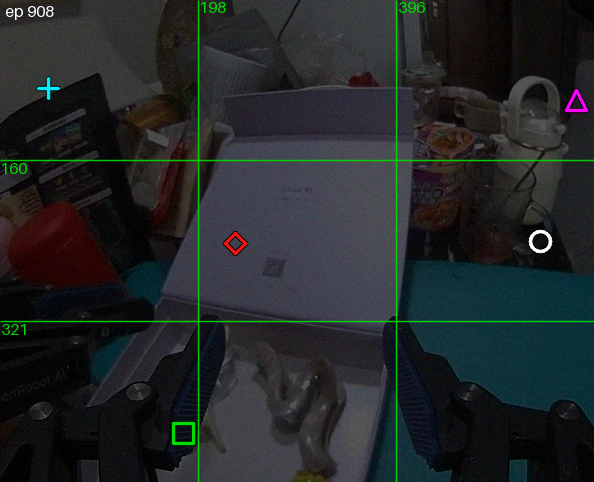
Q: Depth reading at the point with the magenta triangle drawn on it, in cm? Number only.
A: 57.0
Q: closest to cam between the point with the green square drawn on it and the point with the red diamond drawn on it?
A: point with the green square drawn on it
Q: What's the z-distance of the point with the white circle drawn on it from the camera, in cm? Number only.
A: 33.6
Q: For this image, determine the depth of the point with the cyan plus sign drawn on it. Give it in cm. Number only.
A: 42.9
